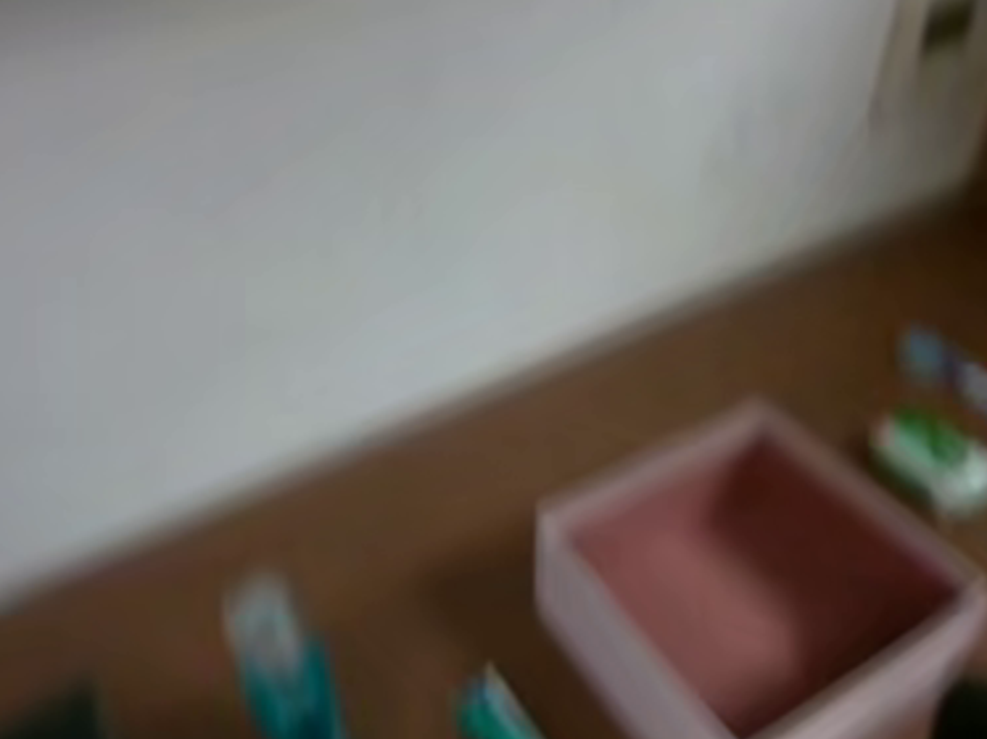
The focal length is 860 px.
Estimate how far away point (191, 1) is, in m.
0.47
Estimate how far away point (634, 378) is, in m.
0.78
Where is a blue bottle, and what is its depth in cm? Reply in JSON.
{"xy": [281, 663], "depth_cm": 40.2}
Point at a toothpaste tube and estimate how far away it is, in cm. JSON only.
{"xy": [497, 729], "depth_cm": 51.7}
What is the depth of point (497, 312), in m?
0.73
